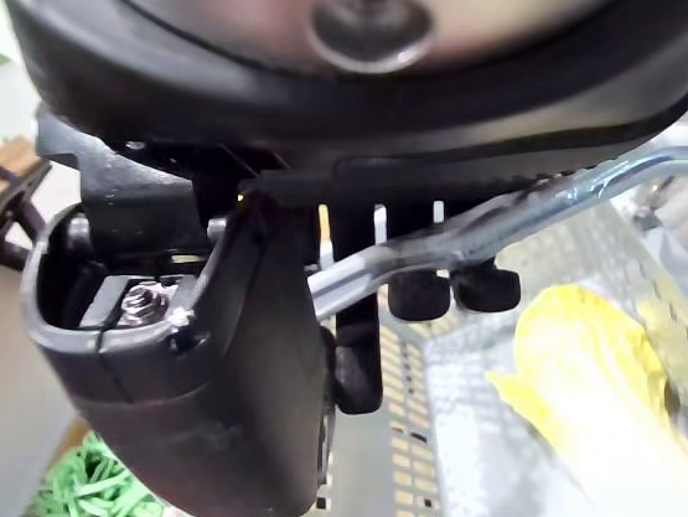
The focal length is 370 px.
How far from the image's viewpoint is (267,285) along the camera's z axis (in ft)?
0.211

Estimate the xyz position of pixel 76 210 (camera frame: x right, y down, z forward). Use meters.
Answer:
(-0.044, -0.008, 0.061)

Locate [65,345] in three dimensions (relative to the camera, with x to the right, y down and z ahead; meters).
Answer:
(-0.035, 0.011, 0.047)

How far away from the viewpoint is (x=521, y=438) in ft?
0.946

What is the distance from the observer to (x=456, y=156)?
57 millimetres

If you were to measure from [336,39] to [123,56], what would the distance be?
2.5cm

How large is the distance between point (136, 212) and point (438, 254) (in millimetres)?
76

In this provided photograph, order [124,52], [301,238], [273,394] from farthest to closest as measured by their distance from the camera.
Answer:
1. [301,238]
2. [273,394]
3. [124,52]

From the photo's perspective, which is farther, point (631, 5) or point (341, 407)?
point (341, 407)

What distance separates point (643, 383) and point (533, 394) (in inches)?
2.84

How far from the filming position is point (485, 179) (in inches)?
2.52

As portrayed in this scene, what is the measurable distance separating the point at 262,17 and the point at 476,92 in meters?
0.028

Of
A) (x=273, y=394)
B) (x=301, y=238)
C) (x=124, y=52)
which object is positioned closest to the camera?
(x=124, y=52)

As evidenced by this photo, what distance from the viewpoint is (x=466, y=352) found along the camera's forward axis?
359 millimetres

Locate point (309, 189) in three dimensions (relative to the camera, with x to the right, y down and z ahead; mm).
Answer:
(-6, -12, 66)

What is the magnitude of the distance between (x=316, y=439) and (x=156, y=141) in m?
0.068

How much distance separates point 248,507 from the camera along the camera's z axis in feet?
0.231

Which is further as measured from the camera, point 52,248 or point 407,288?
point 407,288

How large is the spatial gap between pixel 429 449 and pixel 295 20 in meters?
0.348

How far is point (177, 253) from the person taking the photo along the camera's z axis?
0.200ft

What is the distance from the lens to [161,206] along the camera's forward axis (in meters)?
0.058

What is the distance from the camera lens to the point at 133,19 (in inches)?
1.66

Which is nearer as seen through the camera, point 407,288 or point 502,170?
point 502,170
